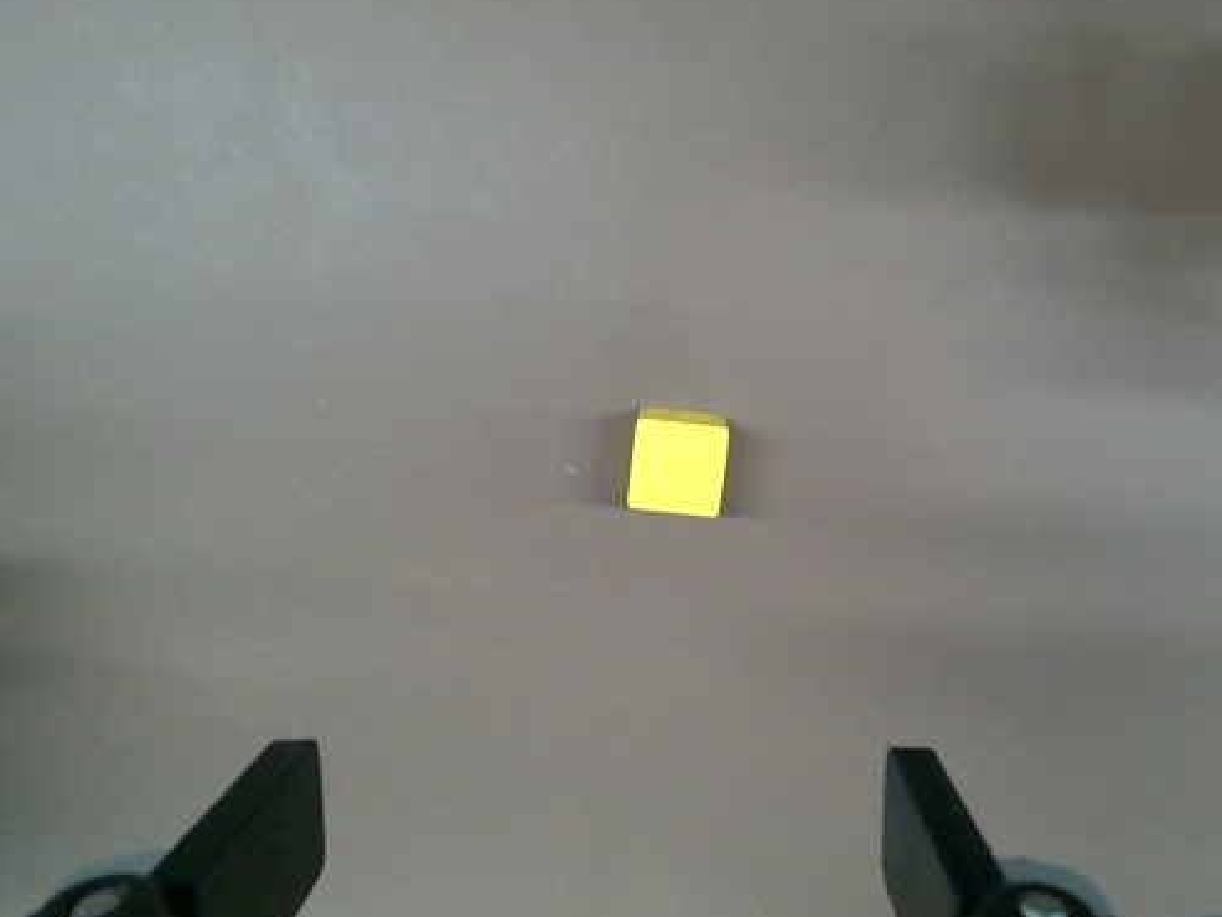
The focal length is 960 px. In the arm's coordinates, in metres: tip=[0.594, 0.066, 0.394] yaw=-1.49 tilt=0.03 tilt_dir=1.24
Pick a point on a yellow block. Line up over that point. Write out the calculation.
Yellow block: at (682, 444)
Going straight down, the gripper lands at: (664, 466)
Gap right in the picture ≈ 0.010 m
Gap up in the picture ≈ 0.011 m
Picture right, in the arm's axes = (cos(yaw), sin(yaw)) = (cos(-1.49), sin(-1.49)) = (0.081, -0.997)
Picture up, in the arm's axes = (-sin(yaw), cos(yaw)) = (0.997, 0.081)
Move = gap right × picture right + gap up × picture up = 0.010 × (0.081, -0.997) + 0.011 × (0.997, 0.081) = (0.012, -0.009) m
Target = tip + move = (0.594, 0.066) + (0.012, -0.009) = (0.606, 0.057) m
Distance to move = √(0.012² + (-0.009)²) = 0.015 m
Already lined up (within 0.02 m)? 0.015 < 0.02, so yes
